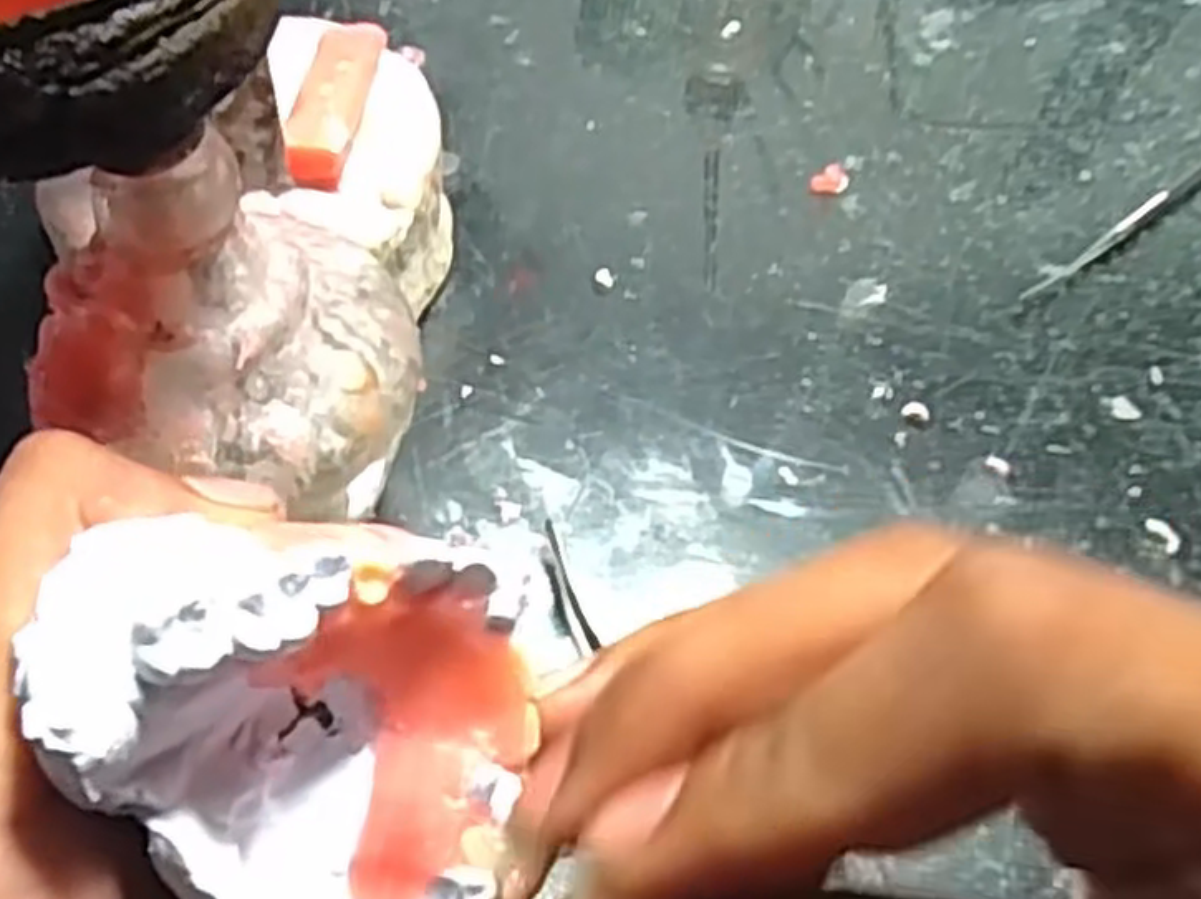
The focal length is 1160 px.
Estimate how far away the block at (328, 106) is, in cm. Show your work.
Endpoints: (360, 22), (301, 188)
True size ≈ 4.2 cm
Size in pixels = √((360 - 301)² + (188 - 22)²) = 176 px
Depth = focal length × true size / size in pixels = 1160 × 4.2 / 176 = 27.7 cm
